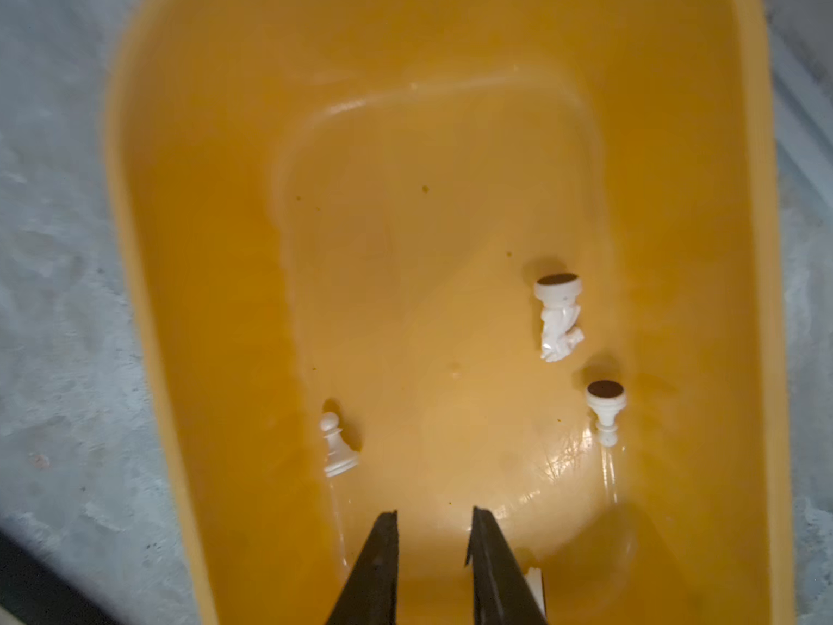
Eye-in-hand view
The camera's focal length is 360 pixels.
Is 50 mm of forward travel enough to carry the fingertips beyond the point where they line up with the knight?
[A] Yes [B] No
[B]
Looking across the image horizontally, which side of the gripper fingers is the yellow tub at pixel (201, 266) on?
[A] left [B] right
[A]
Assuming the pawn does not move, does the gripper need to slide leftward to line up with it?
[A] No [B] Yes
[A]
Relative to the knight, is the yellow tub at pixel (201, 266) on the left or the right in the image?
[A] left [B] right
[A]
